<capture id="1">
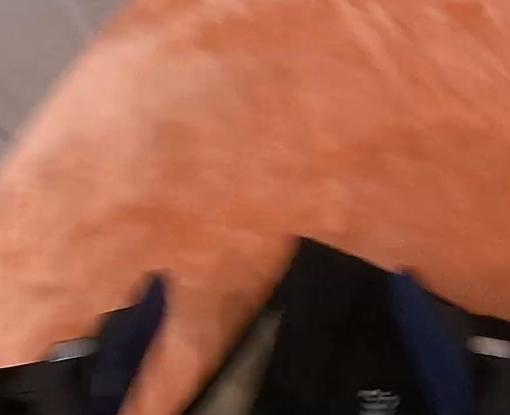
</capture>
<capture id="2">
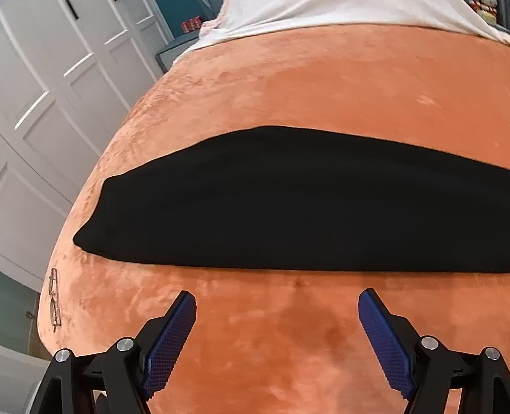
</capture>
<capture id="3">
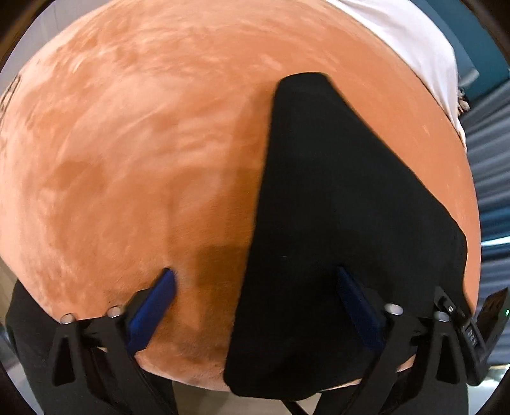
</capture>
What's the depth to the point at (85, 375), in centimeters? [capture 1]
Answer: 7.7 cm
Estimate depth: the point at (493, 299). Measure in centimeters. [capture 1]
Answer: 12.6 cm
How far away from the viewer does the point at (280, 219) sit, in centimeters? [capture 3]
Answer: 12.8 cm
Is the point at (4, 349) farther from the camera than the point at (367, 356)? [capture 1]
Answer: yes
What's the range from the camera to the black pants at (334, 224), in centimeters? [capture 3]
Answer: 13.2 cm
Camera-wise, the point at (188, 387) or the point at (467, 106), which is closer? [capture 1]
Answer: the point at (188, 387)
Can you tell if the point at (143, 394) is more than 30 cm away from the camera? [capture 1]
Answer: no
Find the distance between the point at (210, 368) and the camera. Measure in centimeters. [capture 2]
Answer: 20.5 cm
